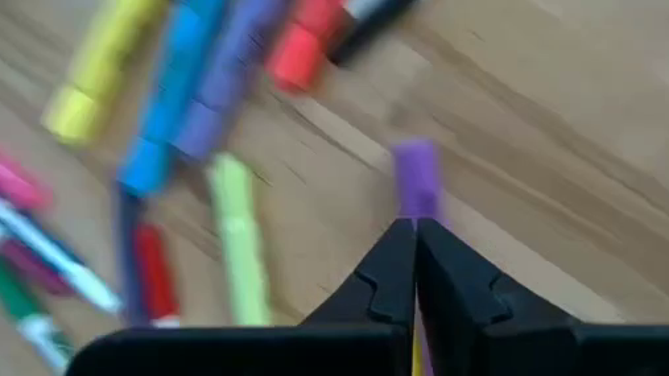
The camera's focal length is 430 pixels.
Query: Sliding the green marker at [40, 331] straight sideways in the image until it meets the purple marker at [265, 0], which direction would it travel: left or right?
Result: right
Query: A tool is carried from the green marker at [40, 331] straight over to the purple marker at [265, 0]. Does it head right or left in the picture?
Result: right
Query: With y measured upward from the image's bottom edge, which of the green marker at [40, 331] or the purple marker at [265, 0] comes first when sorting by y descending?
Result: the purple marker
